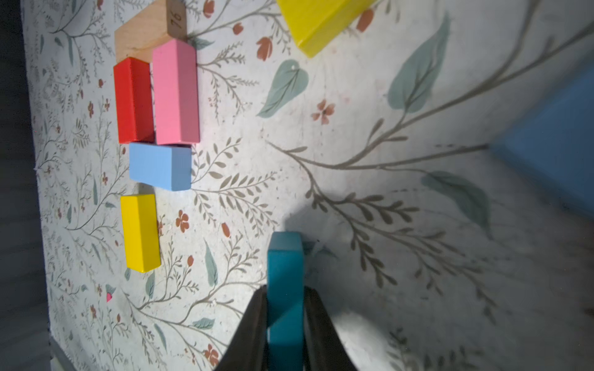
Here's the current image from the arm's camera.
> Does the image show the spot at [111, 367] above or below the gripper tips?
In the image, the spot at [111, 367] is below the gripper tips.
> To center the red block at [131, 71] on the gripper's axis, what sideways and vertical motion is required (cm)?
Go 12.4 cm to the left and 8.7 cm up.
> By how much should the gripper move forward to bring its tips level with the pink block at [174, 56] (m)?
Around 0.087 m to go.
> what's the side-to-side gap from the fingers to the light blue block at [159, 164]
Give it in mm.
Best guess: 92 mm to the left.
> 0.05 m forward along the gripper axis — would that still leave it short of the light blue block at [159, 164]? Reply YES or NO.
YES
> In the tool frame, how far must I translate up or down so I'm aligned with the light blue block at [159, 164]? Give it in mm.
The gripper should go 33 mm up.
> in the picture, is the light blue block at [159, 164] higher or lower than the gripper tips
The light blue block at [159, 164] is higher in the picture.
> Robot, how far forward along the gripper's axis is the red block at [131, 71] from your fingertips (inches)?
That'd be 4.6 in.
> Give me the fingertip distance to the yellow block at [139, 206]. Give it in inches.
Something like 5.8 in.
